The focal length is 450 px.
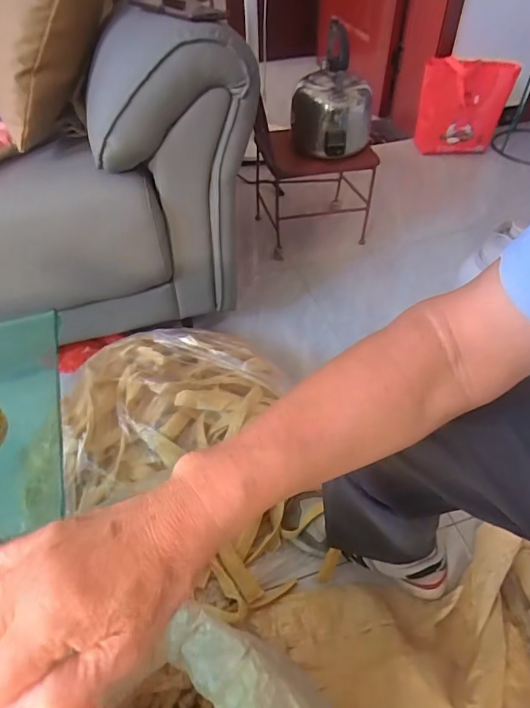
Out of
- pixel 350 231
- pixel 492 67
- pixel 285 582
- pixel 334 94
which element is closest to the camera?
pixel 285 582

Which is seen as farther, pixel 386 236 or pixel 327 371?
pixel 386 236

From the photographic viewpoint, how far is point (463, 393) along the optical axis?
32.6 cm

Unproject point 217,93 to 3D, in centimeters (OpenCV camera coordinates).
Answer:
(-7.6, -41.1, 71.7)

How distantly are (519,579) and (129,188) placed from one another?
34.89 inches

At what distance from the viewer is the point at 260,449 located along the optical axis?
276 mm

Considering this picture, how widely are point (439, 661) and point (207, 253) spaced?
2.541 ft

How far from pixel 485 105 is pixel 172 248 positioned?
1.753 meters

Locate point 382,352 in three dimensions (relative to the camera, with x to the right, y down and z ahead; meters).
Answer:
(0.082, -0.001, 0.317)

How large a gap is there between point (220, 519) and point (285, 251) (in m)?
1.173

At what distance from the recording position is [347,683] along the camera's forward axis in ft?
2.047

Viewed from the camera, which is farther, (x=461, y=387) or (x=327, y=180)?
(x=327, y=180)

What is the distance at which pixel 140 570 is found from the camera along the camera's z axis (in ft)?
0.751

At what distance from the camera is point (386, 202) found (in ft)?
5.527

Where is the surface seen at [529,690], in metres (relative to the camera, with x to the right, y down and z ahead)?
(0.360, 0.459, 0.620)

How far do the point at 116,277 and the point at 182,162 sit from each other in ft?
0.811

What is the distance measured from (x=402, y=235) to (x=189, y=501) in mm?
1407

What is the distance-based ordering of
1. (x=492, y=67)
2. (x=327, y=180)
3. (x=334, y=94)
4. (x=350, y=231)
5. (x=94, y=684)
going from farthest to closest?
(x=492, y=67), (x=327, y=180), (x=350, y=231), (x=334, y=94), (x=94, y=684)

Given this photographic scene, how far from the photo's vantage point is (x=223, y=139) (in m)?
0.799

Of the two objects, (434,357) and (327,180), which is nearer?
(434,357)

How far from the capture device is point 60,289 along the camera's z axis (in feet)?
2.796

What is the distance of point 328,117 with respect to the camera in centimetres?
123.7

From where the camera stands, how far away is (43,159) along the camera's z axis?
29.22 inches
